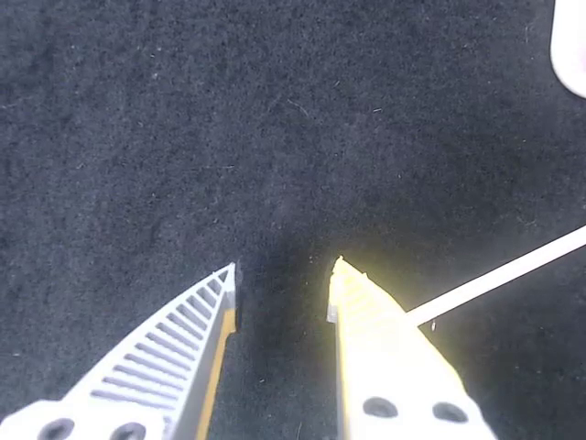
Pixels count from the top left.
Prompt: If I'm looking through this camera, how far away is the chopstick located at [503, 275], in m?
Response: 0.158

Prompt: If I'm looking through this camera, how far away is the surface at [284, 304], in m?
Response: 0.150

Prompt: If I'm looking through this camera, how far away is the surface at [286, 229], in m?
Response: 0.151

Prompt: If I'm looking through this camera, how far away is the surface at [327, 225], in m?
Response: 0.153

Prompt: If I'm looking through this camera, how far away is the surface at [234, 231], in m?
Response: 0.150

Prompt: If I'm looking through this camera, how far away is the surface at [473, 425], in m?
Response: 0.073

